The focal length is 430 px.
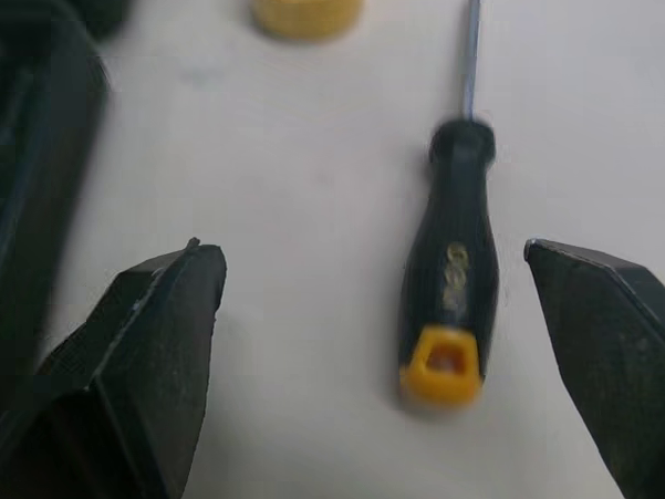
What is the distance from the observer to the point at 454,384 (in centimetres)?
9.9

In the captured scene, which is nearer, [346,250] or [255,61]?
[346,250]

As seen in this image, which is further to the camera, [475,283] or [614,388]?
[475,283]

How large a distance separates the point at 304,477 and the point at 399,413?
2.7 cm

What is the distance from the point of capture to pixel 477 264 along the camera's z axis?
0.111 meters

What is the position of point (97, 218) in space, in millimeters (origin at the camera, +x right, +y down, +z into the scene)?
(-70, -9, 129)

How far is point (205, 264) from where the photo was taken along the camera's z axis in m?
0.086

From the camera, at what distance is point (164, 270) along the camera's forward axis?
7.2cm

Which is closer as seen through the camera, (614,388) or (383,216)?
(614,388)

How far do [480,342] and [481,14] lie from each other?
0.128 meters

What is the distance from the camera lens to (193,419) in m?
0.071

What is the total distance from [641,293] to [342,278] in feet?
0.235

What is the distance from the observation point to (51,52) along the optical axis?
0.431 feet

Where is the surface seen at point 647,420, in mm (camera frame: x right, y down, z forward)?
(44, 24, 60)

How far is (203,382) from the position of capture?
78 millimetres

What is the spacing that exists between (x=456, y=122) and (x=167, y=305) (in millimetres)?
103

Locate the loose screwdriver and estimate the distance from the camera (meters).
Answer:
(449,307), 0.105 meters

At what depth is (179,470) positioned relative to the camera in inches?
2.58
